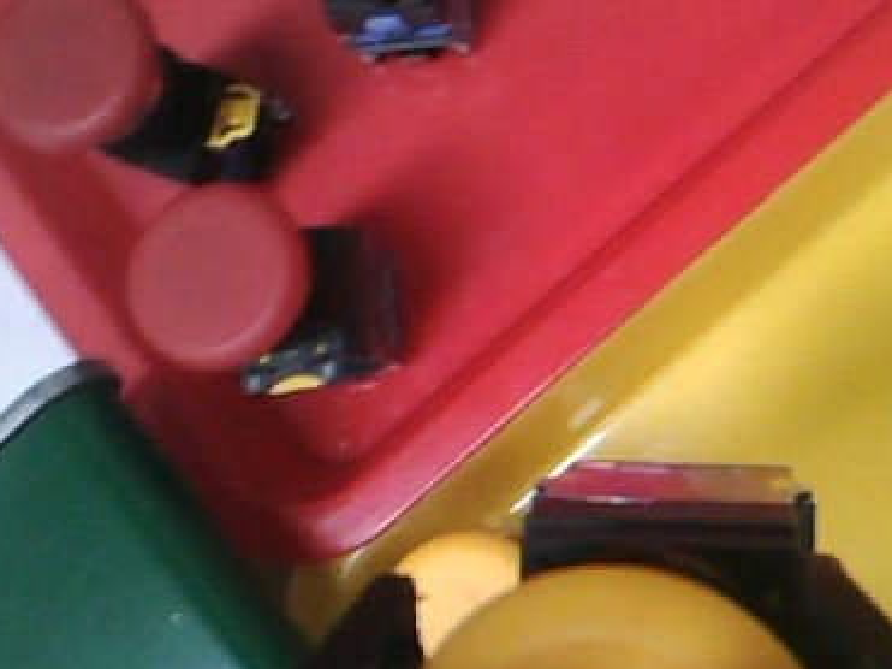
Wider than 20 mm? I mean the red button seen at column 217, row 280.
yes

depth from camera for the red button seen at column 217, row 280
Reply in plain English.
The distance from the camera to the red button seen at column 217, row 280 is 244 mm.

